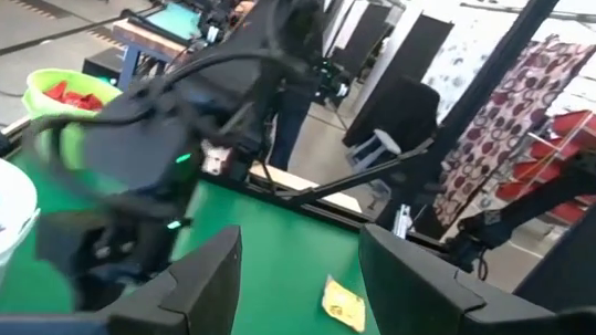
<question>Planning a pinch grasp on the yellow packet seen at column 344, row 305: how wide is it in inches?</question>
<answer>3.1 inches</answer>
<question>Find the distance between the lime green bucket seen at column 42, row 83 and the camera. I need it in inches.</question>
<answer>22.2 inches</answer>
